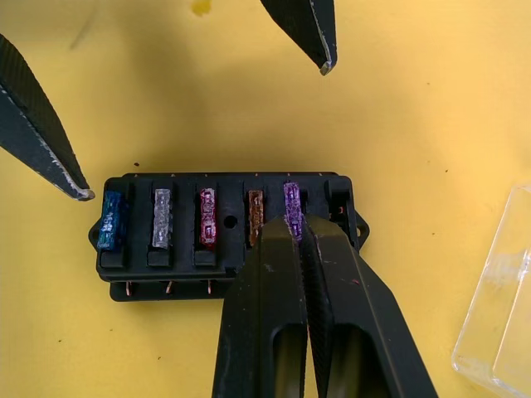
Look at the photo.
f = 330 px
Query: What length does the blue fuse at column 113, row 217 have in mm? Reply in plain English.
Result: Approximately 20 millimetres.
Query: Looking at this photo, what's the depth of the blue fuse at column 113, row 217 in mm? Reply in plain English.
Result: The depth is 109 millimetres.
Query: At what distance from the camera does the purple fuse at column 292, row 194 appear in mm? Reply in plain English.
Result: It's about 112 millimetres away.
